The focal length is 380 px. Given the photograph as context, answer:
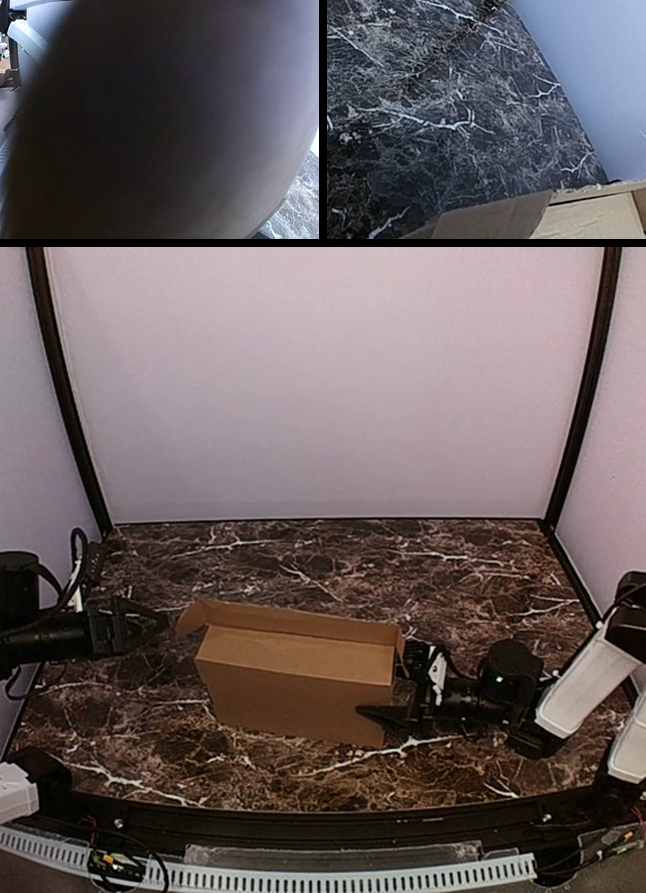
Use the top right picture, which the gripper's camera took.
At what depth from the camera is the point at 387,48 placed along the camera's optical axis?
496mm

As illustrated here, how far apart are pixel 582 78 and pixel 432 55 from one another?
1.593 ft

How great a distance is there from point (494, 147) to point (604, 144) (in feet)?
1.449

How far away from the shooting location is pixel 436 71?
548 millimetres

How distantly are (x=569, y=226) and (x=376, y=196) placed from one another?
0.209 metres

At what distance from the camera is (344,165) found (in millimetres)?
354

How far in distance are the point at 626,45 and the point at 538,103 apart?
29.9 centimetres

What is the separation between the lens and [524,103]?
697mm

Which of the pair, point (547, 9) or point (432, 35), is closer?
point (432, 35)

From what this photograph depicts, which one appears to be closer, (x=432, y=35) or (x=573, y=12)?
(x=432, y=35)

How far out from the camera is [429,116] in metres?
0.486

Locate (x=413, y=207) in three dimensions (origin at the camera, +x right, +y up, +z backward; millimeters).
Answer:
(-76, -93, -392)

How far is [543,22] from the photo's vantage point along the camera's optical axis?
98.6 cm

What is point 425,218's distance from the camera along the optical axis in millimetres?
395

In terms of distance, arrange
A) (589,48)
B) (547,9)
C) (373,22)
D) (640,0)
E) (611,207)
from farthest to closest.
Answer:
(547,9)
(589,48)
(640,0)
(373,22)
(611,207)

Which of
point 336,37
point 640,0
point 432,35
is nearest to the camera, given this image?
point 336,37

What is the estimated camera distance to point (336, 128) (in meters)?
0.370

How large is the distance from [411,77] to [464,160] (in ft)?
0.430

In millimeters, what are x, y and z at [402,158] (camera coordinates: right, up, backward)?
(-94, -43, -414)

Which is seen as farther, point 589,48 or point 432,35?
point 589,48

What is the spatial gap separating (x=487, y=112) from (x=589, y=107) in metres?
0.417

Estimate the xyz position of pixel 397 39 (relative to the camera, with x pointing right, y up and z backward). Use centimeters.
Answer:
(-12.3, 11.5, -52.4)

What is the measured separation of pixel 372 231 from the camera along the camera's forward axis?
13.29 inches
